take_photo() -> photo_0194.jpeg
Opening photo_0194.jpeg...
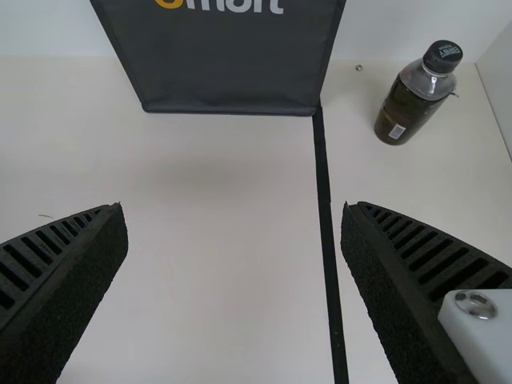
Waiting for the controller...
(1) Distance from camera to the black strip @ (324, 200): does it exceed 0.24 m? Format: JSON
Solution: {"estimate": true}
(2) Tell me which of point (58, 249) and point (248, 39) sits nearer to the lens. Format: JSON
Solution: {"estimate": "point (58, 249)"}
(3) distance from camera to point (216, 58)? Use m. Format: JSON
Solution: {"estimate_m": 0.437}
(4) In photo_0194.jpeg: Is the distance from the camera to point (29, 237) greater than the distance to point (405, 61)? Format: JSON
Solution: {"estimate": false}
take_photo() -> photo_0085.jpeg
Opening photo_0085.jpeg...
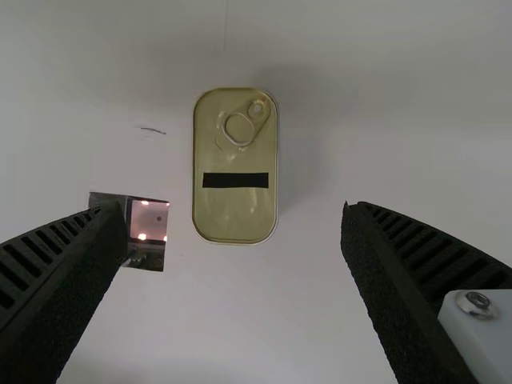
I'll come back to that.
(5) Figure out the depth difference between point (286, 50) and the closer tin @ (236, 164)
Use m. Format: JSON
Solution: {"estimate_m": 0.042}
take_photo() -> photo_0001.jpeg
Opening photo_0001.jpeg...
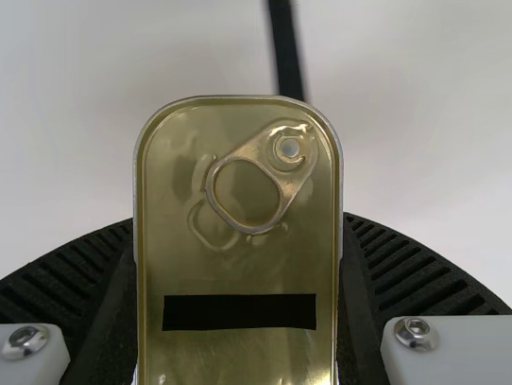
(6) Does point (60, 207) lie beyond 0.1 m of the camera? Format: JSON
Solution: {"estimate": true}
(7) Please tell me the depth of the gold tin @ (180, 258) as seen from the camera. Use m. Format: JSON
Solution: {"estimate_m": 0.095}
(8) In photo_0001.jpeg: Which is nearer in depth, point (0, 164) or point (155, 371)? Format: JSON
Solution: {"estimate": "point (155, 371)"}
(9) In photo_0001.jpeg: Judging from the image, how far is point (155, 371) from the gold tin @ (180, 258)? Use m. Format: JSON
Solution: {"estimate_m": 0.030}
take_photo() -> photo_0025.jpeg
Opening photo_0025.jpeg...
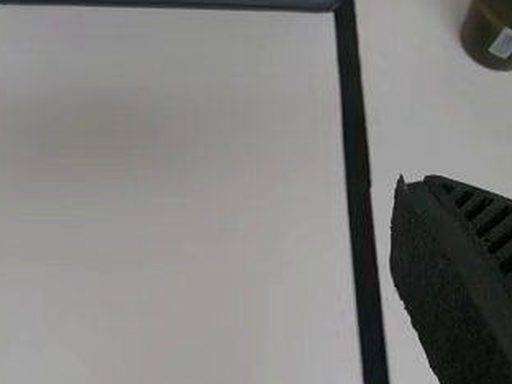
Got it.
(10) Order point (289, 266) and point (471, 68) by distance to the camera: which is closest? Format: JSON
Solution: {"estimate": "point (289, 266)"}
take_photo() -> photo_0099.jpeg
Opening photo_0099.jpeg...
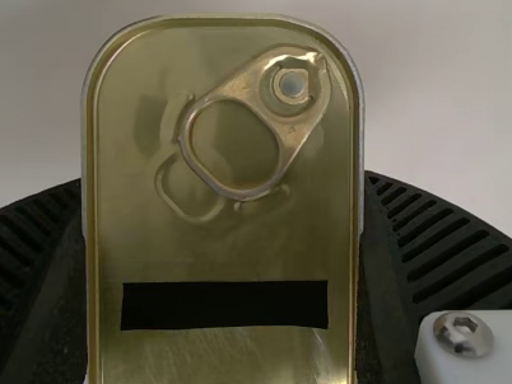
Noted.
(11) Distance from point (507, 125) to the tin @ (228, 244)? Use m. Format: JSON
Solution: {"estimate_m": 0.134}
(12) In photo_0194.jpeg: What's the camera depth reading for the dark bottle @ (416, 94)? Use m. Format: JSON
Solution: {"estimate_m": 0.408}
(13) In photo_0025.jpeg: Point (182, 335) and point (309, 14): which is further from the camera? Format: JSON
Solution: {"estimate": "point (309, 14)"}
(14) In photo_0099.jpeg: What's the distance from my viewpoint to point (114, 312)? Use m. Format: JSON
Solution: {"estimate_m": 0.097}
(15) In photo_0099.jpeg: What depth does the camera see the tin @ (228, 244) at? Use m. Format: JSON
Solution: {"estimate_m": 0.095}
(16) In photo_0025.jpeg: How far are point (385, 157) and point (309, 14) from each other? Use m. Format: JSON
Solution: {"estimate_m": 0.141}
